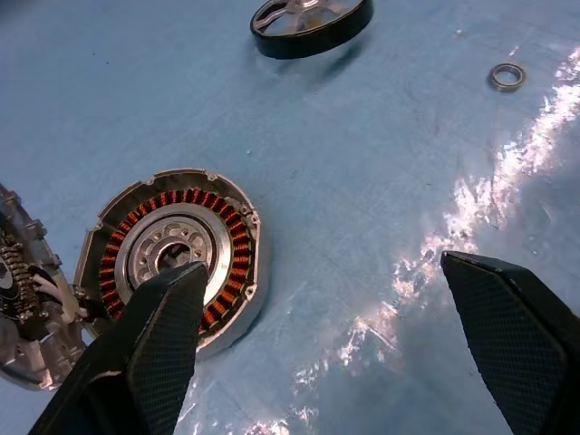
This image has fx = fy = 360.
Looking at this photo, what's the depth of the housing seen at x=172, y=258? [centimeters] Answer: The depth is 18.4 cm.
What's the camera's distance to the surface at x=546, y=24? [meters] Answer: 0.227 m.
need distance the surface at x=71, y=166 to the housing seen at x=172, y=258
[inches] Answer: Estimated: 5.0 in.
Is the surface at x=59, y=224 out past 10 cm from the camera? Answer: yep
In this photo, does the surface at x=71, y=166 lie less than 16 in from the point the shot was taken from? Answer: yep
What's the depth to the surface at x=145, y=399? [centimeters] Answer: The camera is 6.5 cm from the surface at x=145, y=399.
